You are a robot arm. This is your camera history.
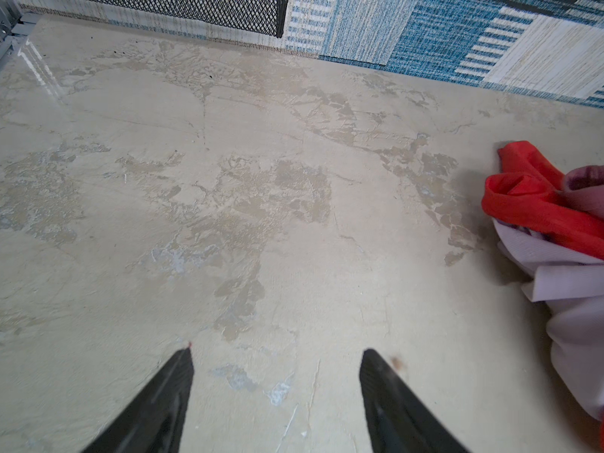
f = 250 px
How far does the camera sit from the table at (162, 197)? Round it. 0.27 m
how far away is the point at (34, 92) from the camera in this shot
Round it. 0.28 m
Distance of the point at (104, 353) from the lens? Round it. 0.20 m
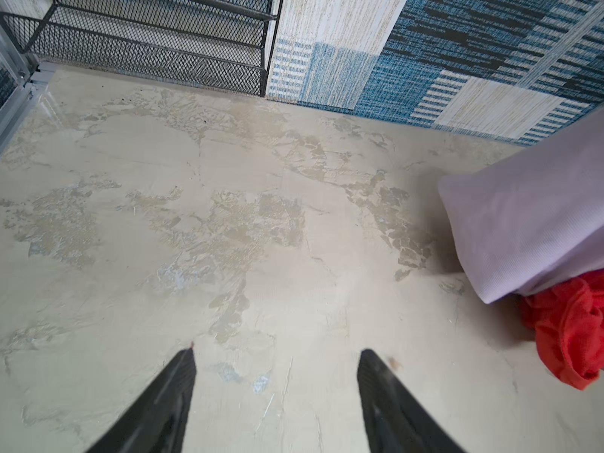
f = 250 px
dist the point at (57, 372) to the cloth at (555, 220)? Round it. 0.53 m
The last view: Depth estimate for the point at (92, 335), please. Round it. 0.25 m
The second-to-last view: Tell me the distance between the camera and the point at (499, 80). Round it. 0.55 m
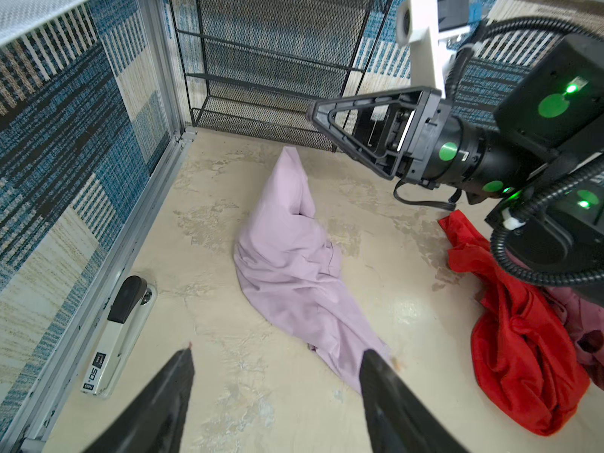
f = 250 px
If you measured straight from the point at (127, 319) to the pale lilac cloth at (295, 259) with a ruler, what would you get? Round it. 0.28 m
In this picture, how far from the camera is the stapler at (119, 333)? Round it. 0.33 m
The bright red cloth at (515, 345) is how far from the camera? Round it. 0.43 m
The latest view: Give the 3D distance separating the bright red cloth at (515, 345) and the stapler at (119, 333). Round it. 0.58 m
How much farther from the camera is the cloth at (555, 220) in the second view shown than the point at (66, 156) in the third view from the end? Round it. 0.05 m
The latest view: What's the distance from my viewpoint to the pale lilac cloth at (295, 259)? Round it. 0.48 m
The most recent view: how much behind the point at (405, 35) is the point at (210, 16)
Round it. 0.24 m
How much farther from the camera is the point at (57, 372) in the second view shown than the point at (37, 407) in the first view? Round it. 0.05 m
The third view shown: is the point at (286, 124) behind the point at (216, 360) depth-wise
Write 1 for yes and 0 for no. 1
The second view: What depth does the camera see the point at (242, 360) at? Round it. 0.29 m
